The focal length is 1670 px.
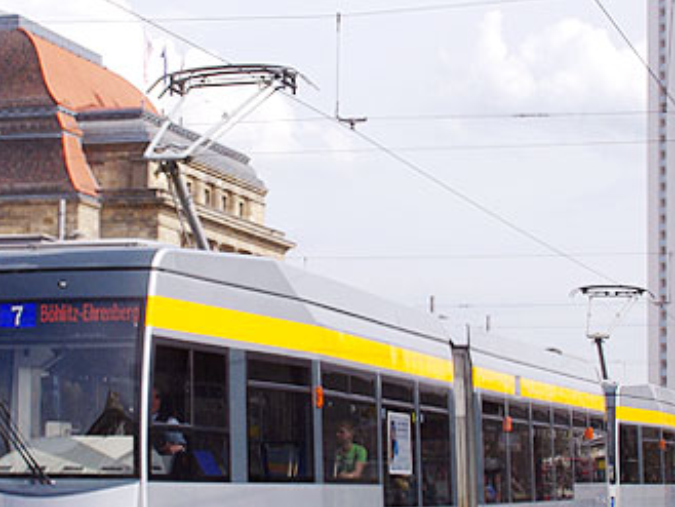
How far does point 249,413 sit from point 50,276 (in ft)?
6.66

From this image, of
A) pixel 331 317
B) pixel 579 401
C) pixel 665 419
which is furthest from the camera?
pixel 665 419

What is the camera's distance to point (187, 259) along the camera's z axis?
44.3 ft

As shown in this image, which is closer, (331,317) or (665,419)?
(331,317)

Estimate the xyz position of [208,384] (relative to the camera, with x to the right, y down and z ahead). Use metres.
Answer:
(-1.04, 1.06, 13.44)

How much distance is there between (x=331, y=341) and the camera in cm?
1555

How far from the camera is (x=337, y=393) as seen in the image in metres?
15.5

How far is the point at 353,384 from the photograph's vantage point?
52.4 ft

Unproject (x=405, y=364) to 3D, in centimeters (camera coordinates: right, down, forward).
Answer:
(71, 117, 1773)

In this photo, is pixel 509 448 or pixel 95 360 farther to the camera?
pixel 509 448

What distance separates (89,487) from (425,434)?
6314mm

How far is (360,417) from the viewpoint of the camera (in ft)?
52.8

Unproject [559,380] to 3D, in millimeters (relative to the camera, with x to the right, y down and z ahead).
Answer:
(3244, 1868, 24709)

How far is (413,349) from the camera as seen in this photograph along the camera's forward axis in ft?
59.5

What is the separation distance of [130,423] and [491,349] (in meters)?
9.30

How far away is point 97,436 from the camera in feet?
41.8

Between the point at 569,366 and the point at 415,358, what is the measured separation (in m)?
8.41

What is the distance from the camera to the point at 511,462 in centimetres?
2162

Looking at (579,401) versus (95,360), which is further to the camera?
(579,401)

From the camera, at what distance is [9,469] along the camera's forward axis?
12.9 m

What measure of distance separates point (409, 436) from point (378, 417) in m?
1.06

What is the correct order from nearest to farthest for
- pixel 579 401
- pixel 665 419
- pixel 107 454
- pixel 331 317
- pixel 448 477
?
pixel 107 454 < pixel 331 317 < pixel 448 477 < pixel 579 401 < pixel 665 419

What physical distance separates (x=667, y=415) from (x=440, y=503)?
603 inches
